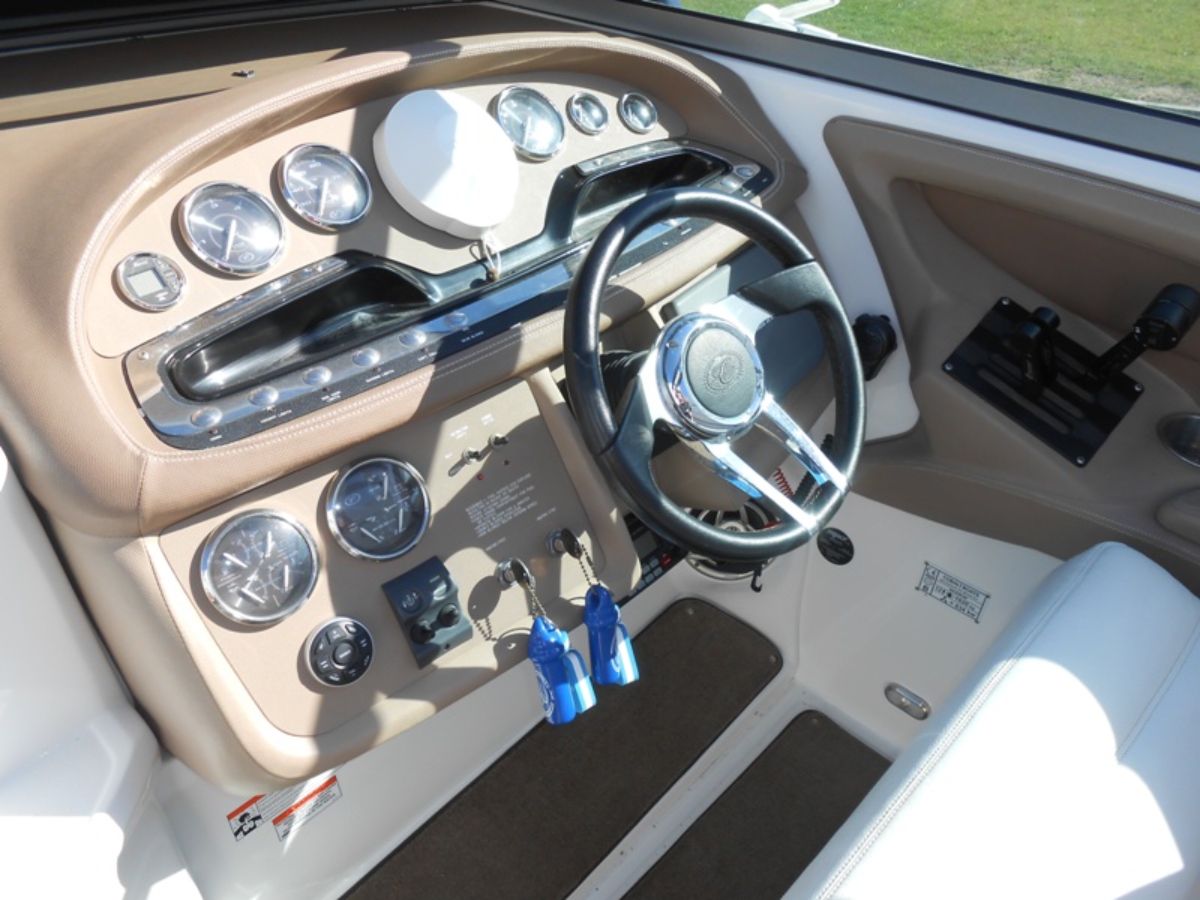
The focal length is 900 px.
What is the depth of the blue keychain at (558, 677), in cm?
92.5
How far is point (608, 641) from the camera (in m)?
0.95
